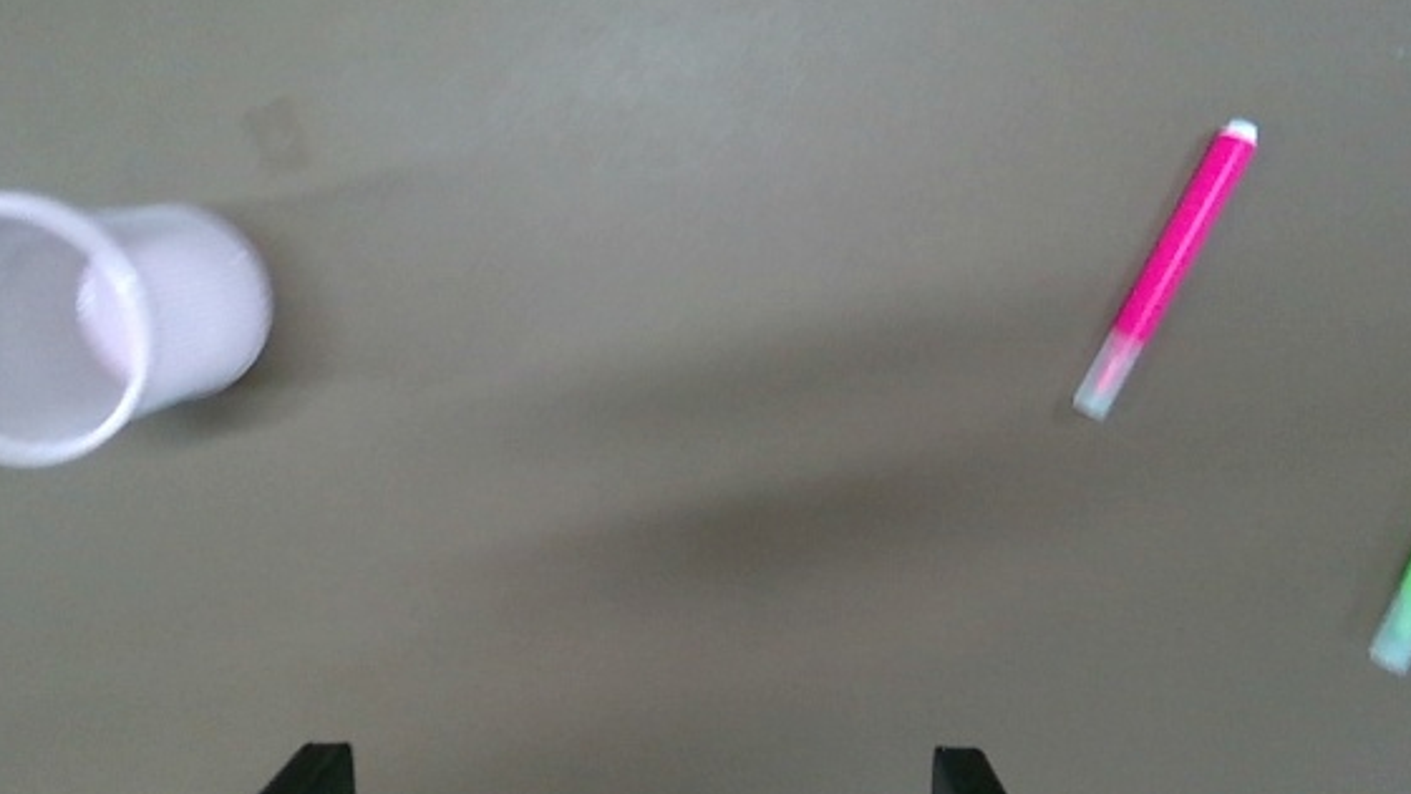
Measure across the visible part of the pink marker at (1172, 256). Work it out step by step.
Physical span ≈ 13.5 cm
Edges: (1086, 412), (1247, 121)
Span in the image = √((1247 − 1086)² + (412 − 121)²) = 333 px
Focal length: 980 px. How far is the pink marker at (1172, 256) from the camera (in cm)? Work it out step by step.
Depth = focal length × physical span / span in the image = 980 × 13.5 / 333 = 39.7 cm
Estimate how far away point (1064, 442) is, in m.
0.430
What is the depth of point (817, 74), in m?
0.399
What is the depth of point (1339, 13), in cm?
39.2
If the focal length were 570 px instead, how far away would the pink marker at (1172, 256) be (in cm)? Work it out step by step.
Depth = focal length × physical span / span in the image = 570 × 13.5 / 333 = 23.1 cm
